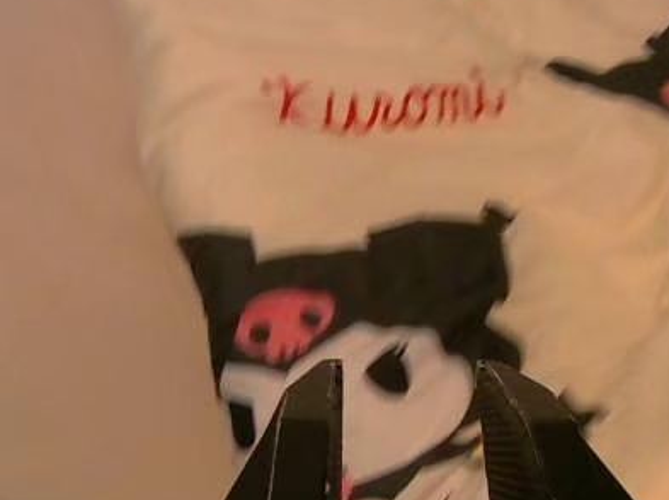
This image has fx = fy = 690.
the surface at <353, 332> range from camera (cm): 29.8
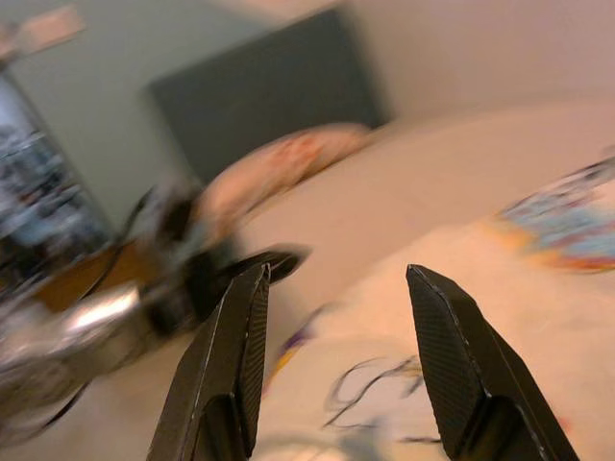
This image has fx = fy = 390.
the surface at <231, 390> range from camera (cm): 7.0
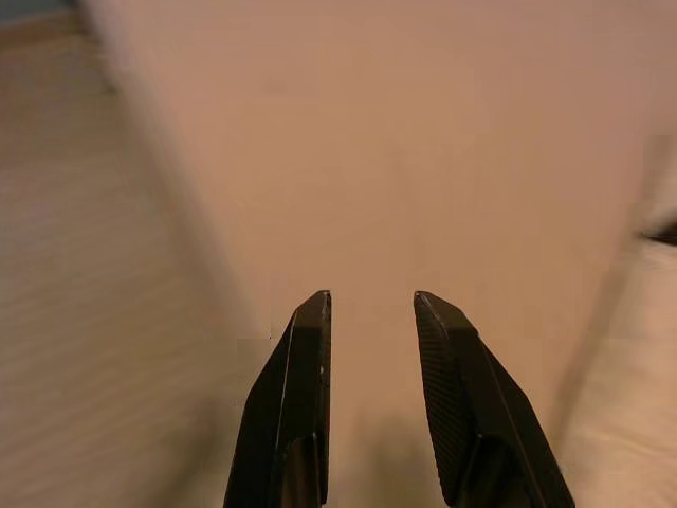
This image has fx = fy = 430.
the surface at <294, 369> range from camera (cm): 7.8
